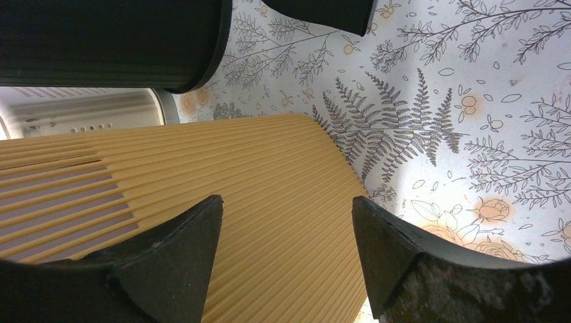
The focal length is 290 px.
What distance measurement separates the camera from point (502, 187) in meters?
0.210

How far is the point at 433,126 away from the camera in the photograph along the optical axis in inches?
8.98

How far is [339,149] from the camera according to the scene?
0.939 feet

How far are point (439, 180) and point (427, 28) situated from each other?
11.7 centimetres

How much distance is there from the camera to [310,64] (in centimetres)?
28.2

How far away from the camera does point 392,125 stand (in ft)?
0.814

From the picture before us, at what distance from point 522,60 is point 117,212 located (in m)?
0.255

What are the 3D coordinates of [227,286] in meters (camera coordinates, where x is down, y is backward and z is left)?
(0.063, -0.150, 0.031)

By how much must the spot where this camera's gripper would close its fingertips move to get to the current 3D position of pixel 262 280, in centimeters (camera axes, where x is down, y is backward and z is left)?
(4.7, -1.4, 1.3)

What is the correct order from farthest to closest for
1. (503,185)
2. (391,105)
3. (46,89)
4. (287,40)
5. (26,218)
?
(46,89) → (287,40) → (391,105) → (503,185) → (26,218)

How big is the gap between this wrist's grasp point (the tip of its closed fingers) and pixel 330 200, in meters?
0.094

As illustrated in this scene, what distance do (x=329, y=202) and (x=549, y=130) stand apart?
0.502ft

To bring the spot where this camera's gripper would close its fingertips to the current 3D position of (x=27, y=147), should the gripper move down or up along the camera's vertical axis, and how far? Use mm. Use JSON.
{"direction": "up", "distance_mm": 27}

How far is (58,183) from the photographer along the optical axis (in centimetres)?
13.7

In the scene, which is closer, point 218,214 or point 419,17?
point 218,214

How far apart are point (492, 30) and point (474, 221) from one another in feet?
0.455

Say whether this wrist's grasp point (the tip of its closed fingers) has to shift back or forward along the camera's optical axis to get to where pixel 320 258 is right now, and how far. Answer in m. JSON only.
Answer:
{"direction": "forward", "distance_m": 0.047}

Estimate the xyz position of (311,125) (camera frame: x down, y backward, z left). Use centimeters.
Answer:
(-3.9, -28.5, -2.3)

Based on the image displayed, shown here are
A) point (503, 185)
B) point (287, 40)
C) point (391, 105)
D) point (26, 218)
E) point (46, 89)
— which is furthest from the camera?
point (46, 89)

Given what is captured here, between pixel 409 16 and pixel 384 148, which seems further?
pixel 384 148

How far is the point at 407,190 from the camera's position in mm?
255

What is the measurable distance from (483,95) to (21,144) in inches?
10.94

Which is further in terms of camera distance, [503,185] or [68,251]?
[503,185]

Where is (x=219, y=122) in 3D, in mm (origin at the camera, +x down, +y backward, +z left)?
(-33, -225, 53)

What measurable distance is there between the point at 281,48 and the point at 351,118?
10.4 centimetres

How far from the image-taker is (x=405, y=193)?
25.6 cm

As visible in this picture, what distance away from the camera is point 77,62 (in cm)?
26.8
